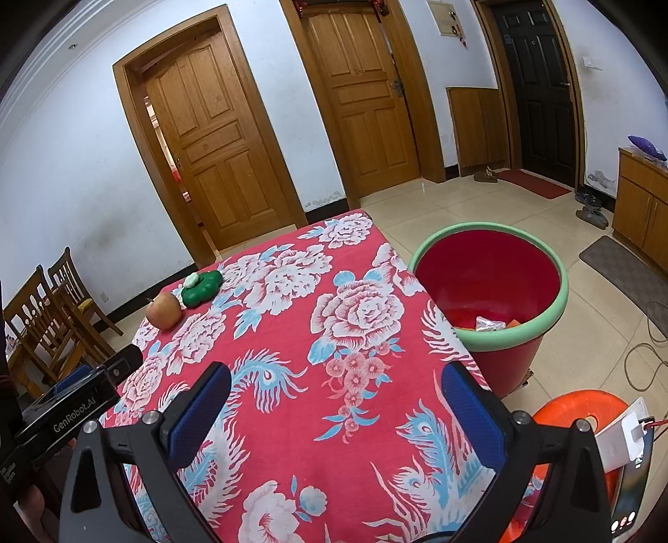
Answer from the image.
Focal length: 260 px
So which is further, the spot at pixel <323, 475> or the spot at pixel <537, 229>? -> spot at pixel <537, 229>
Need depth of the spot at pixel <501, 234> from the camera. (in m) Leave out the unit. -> 0.363
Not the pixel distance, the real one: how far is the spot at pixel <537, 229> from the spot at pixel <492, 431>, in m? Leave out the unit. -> 1.666
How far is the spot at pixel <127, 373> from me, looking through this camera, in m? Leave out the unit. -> 0.130
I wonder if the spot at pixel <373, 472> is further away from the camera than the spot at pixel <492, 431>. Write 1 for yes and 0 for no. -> 1
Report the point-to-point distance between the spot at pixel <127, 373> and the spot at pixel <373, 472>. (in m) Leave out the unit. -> 0.195
